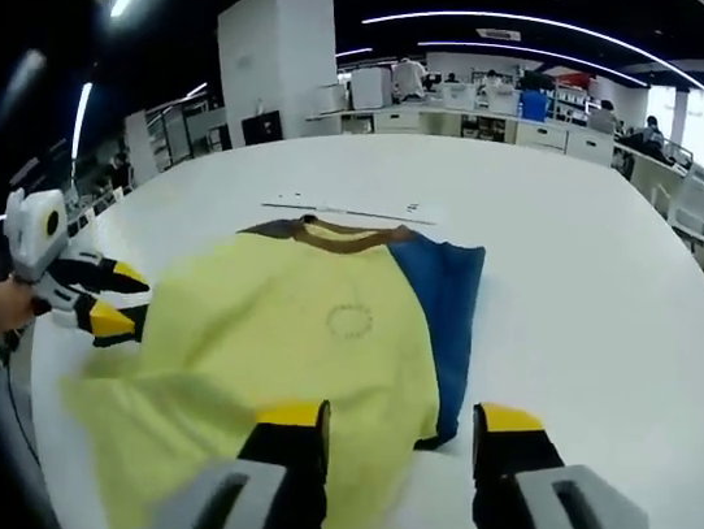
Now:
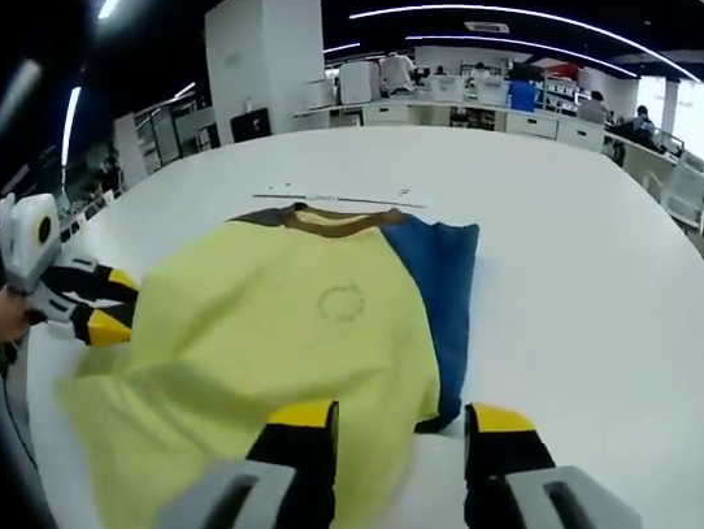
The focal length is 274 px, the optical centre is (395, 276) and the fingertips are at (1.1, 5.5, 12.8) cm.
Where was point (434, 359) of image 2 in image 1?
[435, 379]
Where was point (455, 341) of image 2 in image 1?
[456, 361]
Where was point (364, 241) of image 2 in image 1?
[372, 257]
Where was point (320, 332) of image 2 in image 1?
[328, 348]
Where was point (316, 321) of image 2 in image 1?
[324, 337]
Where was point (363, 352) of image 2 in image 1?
[368, 370]
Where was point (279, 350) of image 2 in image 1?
[288, 365]
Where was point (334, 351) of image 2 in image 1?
[340, 368]
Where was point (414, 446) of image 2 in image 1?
[413, 461]
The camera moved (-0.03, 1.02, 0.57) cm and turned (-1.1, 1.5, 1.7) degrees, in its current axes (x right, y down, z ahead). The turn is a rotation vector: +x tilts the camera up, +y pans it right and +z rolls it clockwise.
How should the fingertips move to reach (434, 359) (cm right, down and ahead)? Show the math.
Match in image 1: (435, 379)
Lens distortion: too large to triangulate
Depth ≈ 14.1 cm
Right of the camera ≈ 2.1 cm
Down from the camera ≈ 4.4 cm
From the fingertips = (right, down, depth) - fingertips = (2.1, 4.4, 14.1) - (1.1, 5.5, 12.8) = (1.0, -1.1, 1.3) cm
If I closed now, would that point be between the fingertips? maybe
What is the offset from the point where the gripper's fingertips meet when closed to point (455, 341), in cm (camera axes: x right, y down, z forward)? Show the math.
Match in image 1: (456, 361)
Lens distortion: too large to triangulate
Depth ≈ 15.0 cm
Right of the camera ≈ 3.4 cm
Down from the camera ≈ 3.7 cm
From the fingertips = (right, down, depth) - fingertips = (3.4, 3.7, 15.0) - (1.1, 5.5, 12.8) = (2.3, -1.8, 2.2) cm
If I closed now, would that point be between the fingertips? no
